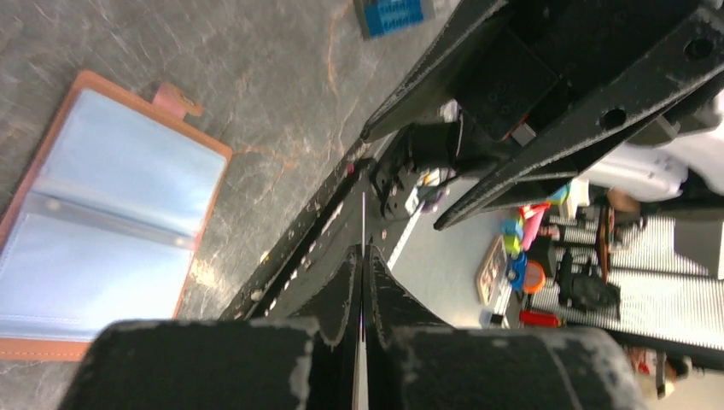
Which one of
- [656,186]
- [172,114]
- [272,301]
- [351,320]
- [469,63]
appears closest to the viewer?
[351,320]

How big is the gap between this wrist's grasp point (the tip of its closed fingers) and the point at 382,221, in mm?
299

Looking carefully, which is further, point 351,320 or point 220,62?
point 220,62

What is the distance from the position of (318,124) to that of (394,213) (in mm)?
155

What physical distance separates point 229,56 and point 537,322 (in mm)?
3981

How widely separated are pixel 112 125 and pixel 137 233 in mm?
67

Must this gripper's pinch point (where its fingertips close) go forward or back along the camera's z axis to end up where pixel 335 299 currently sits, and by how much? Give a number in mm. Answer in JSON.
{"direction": "back", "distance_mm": 60}

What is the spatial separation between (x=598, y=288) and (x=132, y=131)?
400.2 cm

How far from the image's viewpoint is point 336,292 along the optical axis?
9.3cm

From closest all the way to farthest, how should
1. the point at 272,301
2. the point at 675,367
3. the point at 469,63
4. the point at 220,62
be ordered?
1. the point at 469,63
2. the point at 220,62
3. the point at 272,301
4. the point at 675,367

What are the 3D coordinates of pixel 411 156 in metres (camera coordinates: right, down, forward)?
(0.056, -0.065, 0.478)

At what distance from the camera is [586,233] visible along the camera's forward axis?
3.42 meters

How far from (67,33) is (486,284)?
71.0cm

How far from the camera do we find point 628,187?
42.5 centimetres

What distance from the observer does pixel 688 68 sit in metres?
0.13

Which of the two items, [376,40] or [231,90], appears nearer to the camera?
[231,90]

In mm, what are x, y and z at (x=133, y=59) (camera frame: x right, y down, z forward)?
(-150, -94, 234)

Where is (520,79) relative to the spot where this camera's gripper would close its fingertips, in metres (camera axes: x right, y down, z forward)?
(0.080, -0.084, 0.039)

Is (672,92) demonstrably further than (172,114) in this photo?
No

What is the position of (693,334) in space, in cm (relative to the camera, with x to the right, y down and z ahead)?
(283.0, 111.0, 318.6)

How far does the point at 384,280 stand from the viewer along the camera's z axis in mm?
102

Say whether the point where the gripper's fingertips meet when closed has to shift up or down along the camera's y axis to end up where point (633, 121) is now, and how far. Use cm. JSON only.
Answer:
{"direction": "up", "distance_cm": 5.2}

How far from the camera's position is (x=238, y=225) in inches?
11.74

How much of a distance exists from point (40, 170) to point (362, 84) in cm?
30.5

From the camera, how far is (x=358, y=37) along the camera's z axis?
1.353 ft

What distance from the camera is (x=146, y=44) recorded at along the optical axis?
23.9 cm

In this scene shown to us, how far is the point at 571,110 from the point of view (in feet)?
0.49
